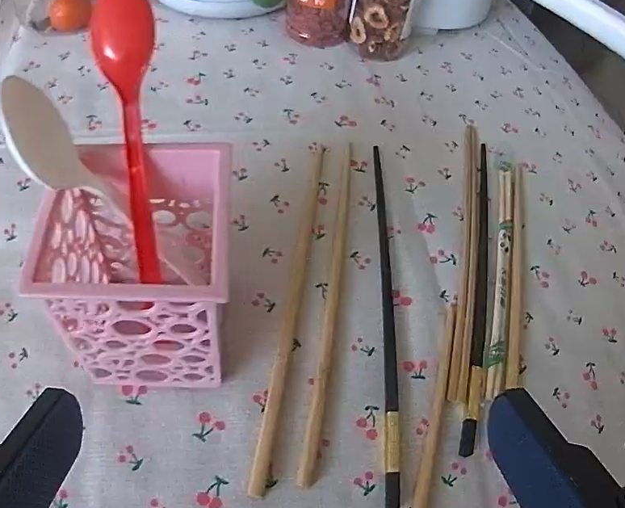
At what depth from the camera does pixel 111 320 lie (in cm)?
18.1

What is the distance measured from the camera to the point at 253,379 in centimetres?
25.3

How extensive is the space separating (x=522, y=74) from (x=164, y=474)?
1.588 ft

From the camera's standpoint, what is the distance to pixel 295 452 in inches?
9.17

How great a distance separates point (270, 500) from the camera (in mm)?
217

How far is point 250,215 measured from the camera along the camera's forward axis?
31.5cm

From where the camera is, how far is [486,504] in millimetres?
225

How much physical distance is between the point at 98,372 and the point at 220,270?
0.350ft

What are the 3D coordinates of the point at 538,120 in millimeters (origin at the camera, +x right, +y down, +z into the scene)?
(215, -125, 424)

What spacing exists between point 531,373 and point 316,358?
0.132 m

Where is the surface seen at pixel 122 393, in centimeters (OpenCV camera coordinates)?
(-9.8, 7.3, 23.7)

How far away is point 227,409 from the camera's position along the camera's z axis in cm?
24.1

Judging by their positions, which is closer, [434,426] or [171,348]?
[171,348]

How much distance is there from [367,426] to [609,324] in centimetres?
19.3

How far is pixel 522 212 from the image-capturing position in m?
0.351

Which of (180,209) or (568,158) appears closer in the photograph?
(180,209)

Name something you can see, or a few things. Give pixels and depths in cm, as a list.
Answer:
- red spoon (130, 86): 18.1 cm
- cherry-print tablecloth (585, 272): 32.5 cm
- pink perforated holder (134, 289): 16.1 cm
- long handle (599, 21): 38.4 cm
- white spoon (40, 134): 16.8 cm

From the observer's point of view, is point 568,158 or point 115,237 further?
point 568,158
